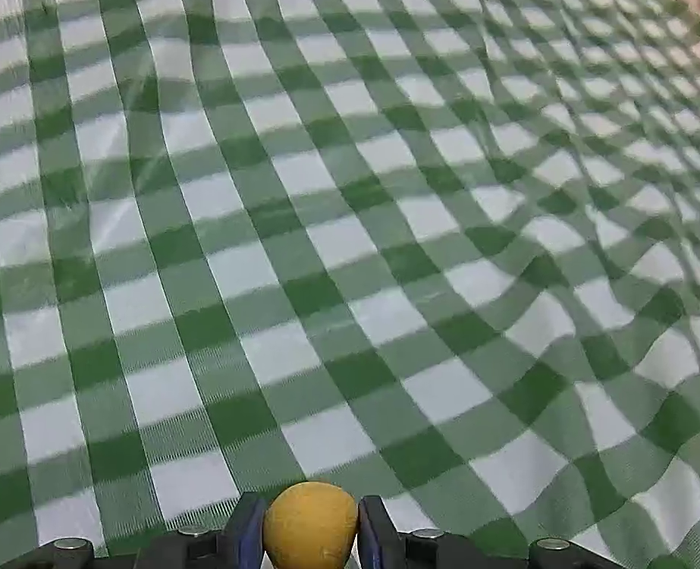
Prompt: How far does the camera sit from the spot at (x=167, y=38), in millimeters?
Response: The estimated depth of the spot at (x=167, y=38) from the camera is 370 millimeters.

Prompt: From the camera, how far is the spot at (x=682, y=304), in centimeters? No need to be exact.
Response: In camera coordinates, the spot at (x=682, y=304) has a depth of 29 centimeters.

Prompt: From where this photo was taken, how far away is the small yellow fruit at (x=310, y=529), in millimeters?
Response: The distance between the lens and the small yellow fruit at (x=310, y=529) is 120 millimeters.

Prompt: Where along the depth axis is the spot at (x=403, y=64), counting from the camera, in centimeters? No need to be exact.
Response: Along the camera's viewing axis, the spot at (x=403, y=64) is 44 centimeters out.

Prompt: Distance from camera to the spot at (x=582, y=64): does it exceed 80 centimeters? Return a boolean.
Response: False

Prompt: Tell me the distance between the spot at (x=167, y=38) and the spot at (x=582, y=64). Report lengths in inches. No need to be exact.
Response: The distance separating the spot at (x=167, y=38) and the spot at (x=582, y=64) is roughly 17 inches.

